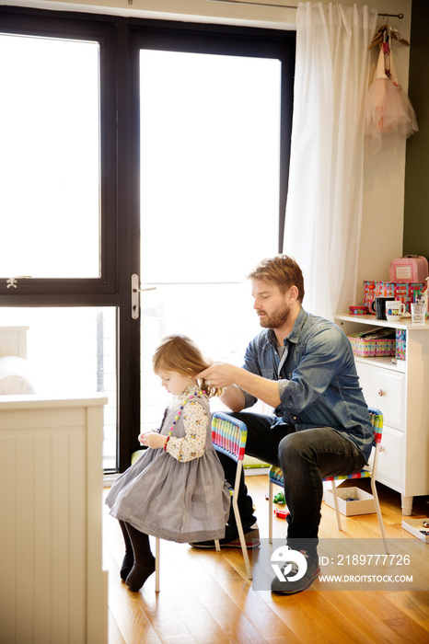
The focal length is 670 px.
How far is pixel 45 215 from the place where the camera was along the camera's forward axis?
324cm

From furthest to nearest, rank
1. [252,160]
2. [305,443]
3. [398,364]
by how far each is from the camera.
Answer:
[252,160]
[398,364]
[305,443]

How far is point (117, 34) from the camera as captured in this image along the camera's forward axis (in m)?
3.23

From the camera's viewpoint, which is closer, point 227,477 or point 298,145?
point 227,477

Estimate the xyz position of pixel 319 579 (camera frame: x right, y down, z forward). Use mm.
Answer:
(364, 889, 2326)

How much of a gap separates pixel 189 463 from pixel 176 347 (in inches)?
14.7

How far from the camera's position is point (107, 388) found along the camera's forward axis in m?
3.40

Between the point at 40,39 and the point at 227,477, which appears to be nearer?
the point at 227,477

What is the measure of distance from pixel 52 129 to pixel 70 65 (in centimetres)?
31

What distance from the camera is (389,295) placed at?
126 inches

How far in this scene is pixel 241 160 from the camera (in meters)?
3.49

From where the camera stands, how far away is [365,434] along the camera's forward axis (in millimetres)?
2375

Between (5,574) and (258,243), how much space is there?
239cm

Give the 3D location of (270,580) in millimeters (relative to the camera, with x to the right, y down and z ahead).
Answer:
(191, 886, 2309)

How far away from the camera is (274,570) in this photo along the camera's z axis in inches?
91.9

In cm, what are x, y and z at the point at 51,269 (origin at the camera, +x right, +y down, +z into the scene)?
(-79, -26, 325)

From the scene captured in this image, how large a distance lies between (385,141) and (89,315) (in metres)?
1.75

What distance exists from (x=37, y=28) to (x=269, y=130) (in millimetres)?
1230

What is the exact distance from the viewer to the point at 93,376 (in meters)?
3.37

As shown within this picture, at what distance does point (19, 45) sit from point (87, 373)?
5.20ft

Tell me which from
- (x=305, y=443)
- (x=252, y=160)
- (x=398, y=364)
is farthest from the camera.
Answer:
(x=252, y=160)

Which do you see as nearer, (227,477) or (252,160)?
(227,477)

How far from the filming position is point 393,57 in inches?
137
